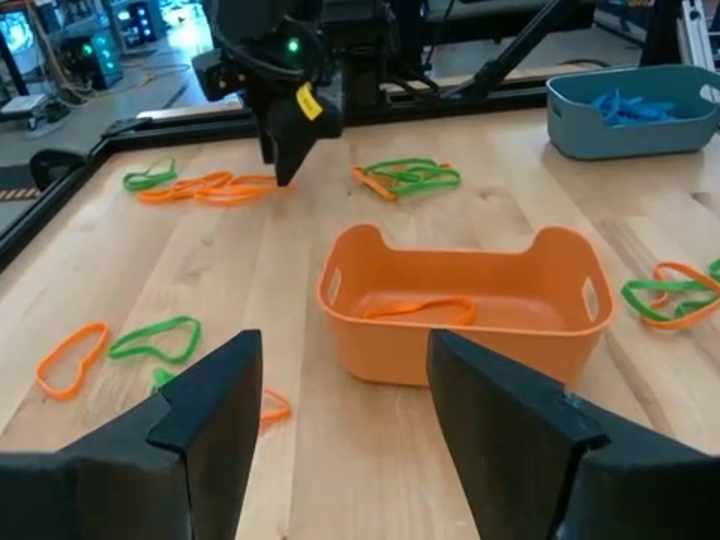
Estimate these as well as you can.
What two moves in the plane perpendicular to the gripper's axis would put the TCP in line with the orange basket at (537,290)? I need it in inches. 5.6 inches to the right / 2.5 inches down
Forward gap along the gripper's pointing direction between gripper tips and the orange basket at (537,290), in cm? 20.1 centimeters
